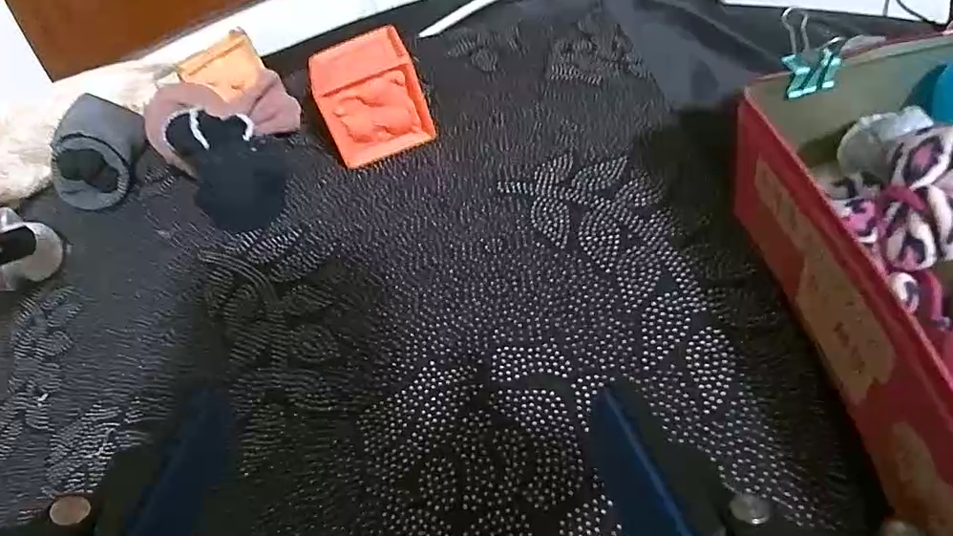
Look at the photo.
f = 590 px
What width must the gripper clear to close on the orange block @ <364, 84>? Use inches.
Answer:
2.1 in.
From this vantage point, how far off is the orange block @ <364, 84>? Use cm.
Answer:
29.2 cm.
